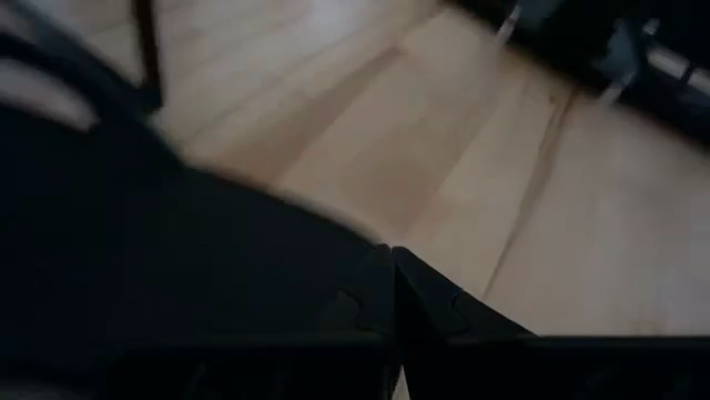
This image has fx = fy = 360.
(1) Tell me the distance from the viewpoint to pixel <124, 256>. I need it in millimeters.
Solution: Around 134 millimeters.
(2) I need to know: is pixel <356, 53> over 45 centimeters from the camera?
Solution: Nope
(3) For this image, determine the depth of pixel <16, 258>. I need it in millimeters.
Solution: 125 millimeters or so.
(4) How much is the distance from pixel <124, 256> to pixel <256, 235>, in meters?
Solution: Around 0.049 meters, point to point.
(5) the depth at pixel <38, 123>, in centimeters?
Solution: Close to 15.6 centimeters.
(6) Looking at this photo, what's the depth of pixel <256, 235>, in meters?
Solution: Depth: 0.150 meters.
